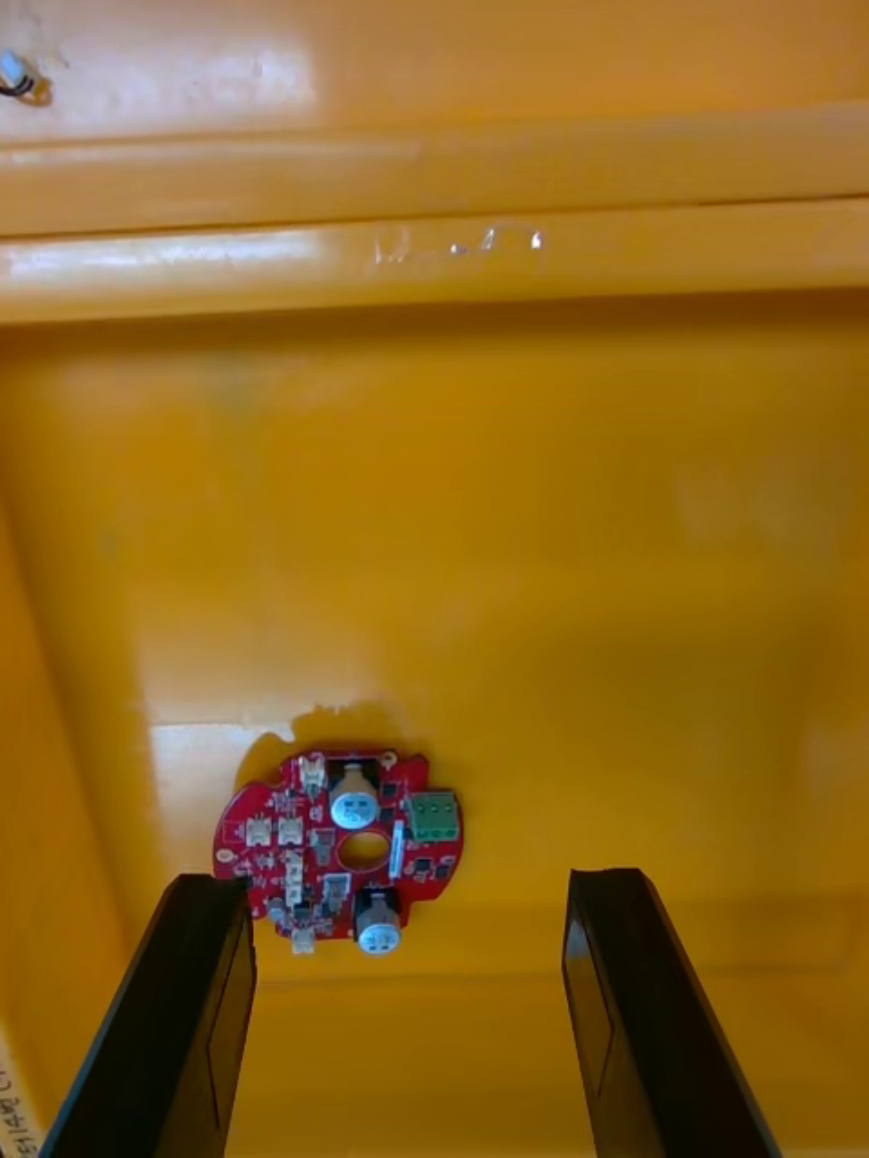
How far off is the round red circuit board at (343, 847) from whoever took this picture?
Options: 50.0 cm | 25.9 cm

25.9 cm

How much is the width of the round red circuit board at (343, 847)?
Options: 15.2 cm | 8.9 cm

8.9 cm

